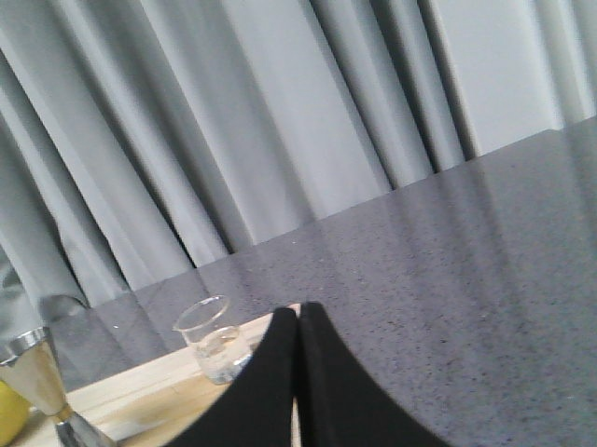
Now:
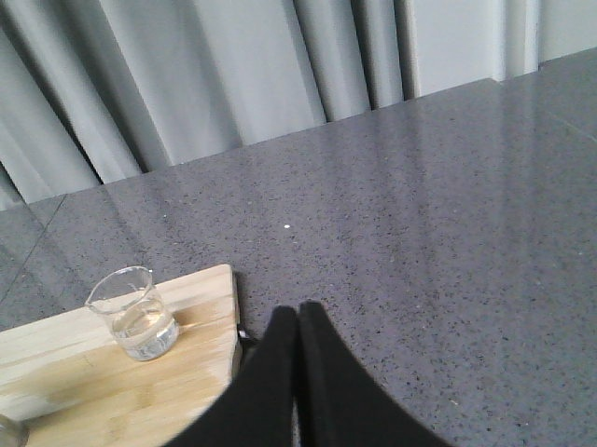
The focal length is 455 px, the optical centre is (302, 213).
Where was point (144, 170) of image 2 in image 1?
[230, 252]
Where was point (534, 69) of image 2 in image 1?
[594, 113]
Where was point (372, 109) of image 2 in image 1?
[435, 173]
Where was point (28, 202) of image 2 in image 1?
[134, 289]
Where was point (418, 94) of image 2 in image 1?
[479, 154]
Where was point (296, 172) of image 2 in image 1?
[364, 231]
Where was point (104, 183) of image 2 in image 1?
[197, 267]
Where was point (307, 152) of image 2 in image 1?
[374, 215]
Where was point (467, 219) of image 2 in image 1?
[534, 239]
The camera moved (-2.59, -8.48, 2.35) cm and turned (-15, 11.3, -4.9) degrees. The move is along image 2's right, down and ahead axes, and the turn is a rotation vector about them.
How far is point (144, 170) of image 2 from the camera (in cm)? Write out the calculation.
In image 1: (230, 252)
Lens distortion: small
With the camera's turn undone = (230, 252) rotated by (15, -11.3, 4.9) degrees = (134, 120)
Shift in y = 120 - 170 = -50 px
Pixels from centre = 120 - 213 = -93 px
Depth = (focal length * move down - pixels from centre * move ahead) / shift = (455 * (-8.48) - (-93) * 2.35) / (-50) = (-3858.4 - (-218.55)) / (-50) = -3639.85 / (-50) = 72.8 cm
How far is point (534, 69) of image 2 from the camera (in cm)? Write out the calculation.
In image 1: (594, 113)
Lens distortion: small
With the camera's turn undone = (594, 113) rotated by (15, -11.3, 4.9) degrees = (510, 18)
Shift in y = 18 - 69 = -51 px
Pixels from centre = 18 - 213 = -195 px
Depth = (focal length * move down - pixels from centre * move ahead) / shift = (455 * (-8.48) - (-195) * 2.35) / (-51) = (-3858.4 - (-458.25)) / (-51) = -3400.15 / (-51) = 66.7 cm
